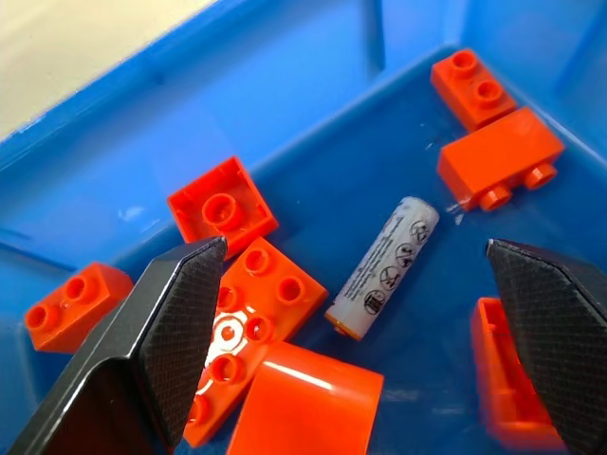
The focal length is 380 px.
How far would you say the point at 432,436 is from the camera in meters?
0.104

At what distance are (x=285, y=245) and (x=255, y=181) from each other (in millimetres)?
30

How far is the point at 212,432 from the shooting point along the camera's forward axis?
11.2cm

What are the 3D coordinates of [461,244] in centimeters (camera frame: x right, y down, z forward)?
(5.4, 0.6, 12.4)

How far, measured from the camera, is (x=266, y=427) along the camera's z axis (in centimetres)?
9.5

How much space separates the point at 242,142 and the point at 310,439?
3.90 inches

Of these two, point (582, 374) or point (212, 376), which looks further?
point (212, 376)

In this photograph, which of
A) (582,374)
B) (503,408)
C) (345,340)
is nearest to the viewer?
(582,374)

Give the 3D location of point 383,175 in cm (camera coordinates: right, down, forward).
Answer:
(3.2, -1.9, 14.2)

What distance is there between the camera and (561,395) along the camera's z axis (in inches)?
2.80

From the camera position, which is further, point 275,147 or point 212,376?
point 275,147

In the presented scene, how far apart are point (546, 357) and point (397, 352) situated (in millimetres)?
46

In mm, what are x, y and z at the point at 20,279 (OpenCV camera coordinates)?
(-97, 18, 128)

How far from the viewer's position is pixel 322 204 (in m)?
0.142

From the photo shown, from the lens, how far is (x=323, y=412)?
94 mm

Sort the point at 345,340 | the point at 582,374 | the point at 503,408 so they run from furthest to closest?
the point at 345,340
the point at 503,408
the point at 582,374

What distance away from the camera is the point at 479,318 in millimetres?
103

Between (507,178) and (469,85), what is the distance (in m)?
0.042

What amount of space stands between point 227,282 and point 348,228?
0.154 feet

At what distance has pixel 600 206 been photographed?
0.390 feet

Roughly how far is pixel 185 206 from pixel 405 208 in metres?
0.079

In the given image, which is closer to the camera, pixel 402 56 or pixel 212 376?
pixel 212 376

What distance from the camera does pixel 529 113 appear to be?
123mm
